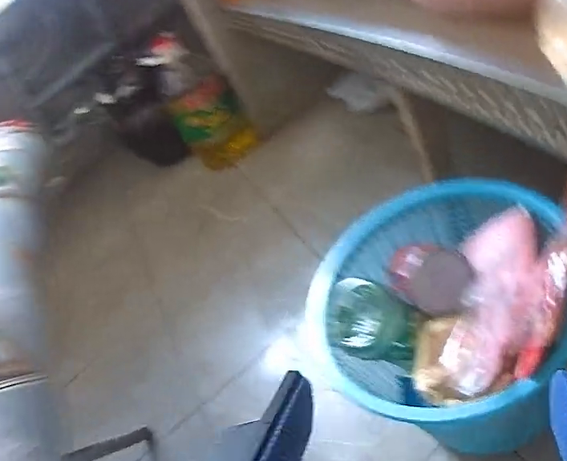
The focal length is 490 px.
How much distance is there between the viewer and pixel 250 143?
119.7 cm

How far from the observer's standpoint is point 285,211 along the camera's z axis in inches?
37.77

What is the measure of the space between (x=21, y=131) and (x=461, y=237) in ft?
2.08

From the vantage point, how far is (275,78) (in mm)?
1126

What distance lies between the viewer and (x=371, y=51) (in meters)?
0.49

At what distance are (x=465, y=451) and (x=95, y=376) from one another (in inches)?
28.87

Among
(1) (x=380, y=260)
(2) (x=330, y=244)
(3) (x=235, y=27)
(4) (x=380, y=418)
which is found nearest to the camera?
(1) (x=380, y=260)

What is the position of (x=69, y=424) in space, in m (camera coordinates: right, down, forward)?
(-0.452, 0.360, 0.869)

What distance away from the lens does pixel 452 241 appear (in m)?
0.51

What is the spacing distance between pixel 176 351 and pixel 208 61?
2.134 feet

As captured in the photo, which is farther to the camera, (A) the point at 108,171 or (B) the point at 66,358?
(A) the point at 108,171

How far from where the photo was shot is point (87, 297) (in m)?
1.13

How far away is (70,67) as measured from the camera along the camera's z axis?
138.9 centimetres

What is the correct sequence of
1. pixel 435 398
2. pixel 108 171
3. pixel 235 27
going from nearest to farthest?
1. pixel 435 398
2. pixel 235 27
3. pixel 108 171

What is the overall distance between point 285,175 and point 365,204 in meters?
0.24

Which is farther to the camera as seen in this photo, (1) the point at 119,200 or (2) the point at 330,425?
(1) the point at 119,200

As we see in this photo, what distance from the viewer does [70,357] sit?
3.313ft

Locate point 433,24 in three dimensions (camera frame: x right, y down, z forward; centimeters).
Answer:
(13.1, -19.8, 42.6)

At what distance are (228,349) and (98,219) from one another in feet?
2.61

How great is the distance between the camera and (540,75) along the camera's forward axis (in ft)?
0.98

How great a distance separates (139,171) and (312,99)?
59.5cm

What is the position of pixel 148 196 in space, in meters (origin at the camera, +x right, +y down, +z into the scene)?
(-0.370, -0.092, 1.308)
